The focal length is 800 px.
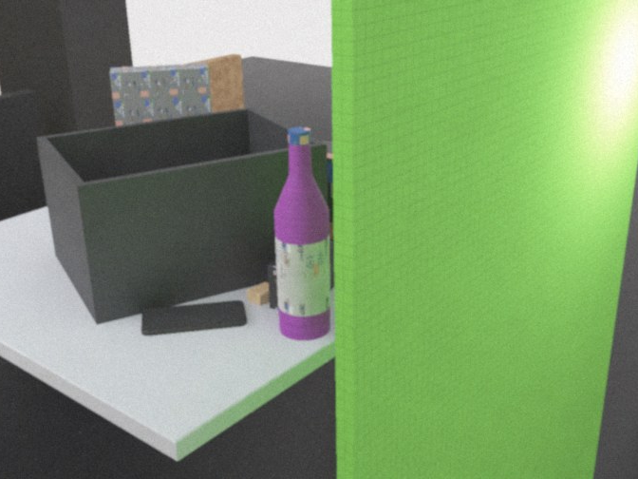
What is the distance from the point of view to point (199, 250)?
1.25 meters

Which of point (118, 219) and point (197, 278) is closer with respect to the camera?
point (118, 219)

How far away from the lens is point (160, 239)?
1213mm

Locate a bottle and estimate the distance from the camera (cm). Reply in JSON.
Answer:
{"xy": [302, 247], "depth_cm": 109.7}

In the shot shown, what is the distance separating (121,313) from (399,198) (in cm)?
66.8

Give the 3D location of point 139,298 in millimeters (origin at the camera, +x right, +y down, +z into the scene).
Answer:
(-276, 91, 1229)

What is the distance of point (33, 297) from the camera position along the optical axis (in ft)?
4.26

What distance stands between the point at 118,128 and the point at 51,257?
0.26 m

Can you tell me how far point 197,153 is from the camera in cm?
150.6

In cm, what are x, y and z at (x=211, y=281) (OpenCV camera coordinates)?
(-17.2, 6.7, 128.0)

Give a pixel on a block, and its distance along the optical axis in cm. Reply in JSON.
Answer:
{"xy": [259, 294], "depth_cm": 125.0}

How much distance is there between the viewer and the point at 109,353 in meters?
1.13

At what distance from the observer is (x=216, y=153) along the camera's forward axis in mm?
1525

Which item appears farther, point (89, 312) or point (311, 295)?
point (89, 312)

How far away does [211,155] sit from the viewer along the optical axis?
1.52 m

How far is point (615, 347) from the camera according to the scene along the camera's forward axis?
257.9cm

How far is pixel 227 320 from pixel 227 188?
204 millimetres

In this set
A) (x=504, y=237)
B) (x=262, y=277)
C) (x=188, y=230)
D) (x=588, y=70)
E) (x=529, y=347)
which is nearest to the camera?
(x=504, y=237)

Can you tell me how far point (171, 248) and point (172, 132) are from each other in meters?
0.32

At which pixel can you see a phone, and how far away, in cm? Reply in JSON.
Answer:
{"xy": [193, 317], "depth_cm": 120.7}
